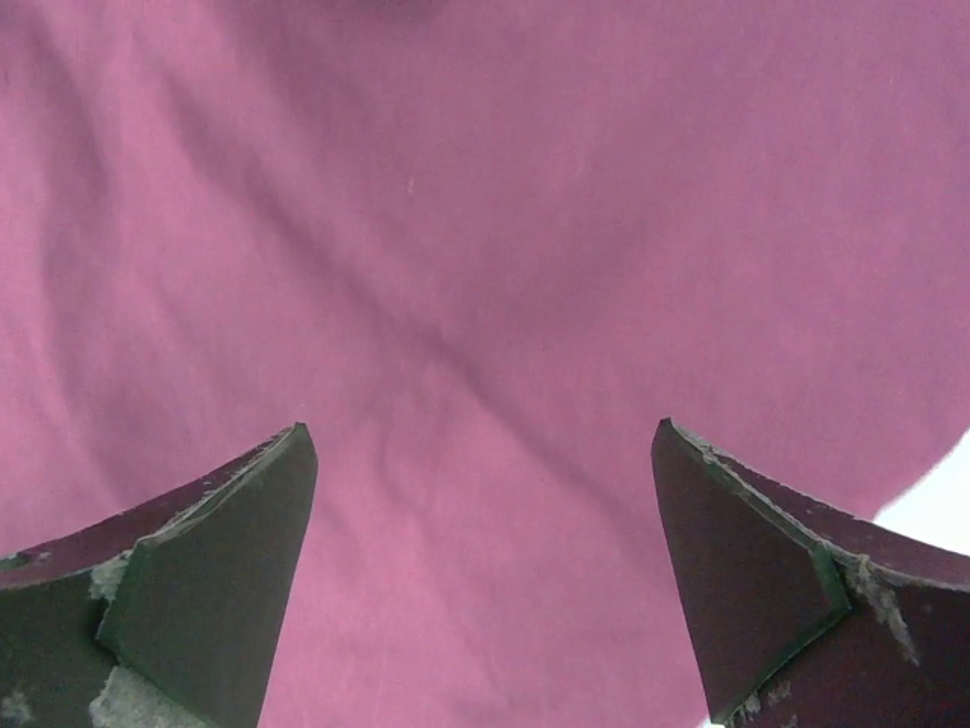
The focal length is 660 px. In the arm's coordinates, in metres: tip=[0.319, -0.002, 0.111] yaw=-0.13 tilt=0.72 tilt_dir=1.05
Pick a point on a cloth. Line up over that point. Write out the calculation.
Cloth: at (467, 231)
Where the gripper would land: (398, 351)
Error right in the image ≈ 0.027 m
Error up in the image ≈ 0.043 m
Image right, in the arm's axes = (cos(yaw), sin(yaw)) = (cos(-0.13), sin(-0.13)) = (0.992, -0.130)
Image up, in the arm's axes = (-sin(yaw), cos(yaw)) = (0.130, 0.992)
Move = error right × image right + error up × image up = 0.027 × (0.992, -0.130) + 0.043 × (0.130, 0.992) = (0.032, 0.039) m
New position = tip + move = (0.319, -0.002) + (0.032, 0.039) = (0.351, 0.037) m
Length of the move = √(0.032² + 0.039²) = 0.050 m
Lined up before moving (within 0.02 m)? 0.050 ≥ 0.02, so no
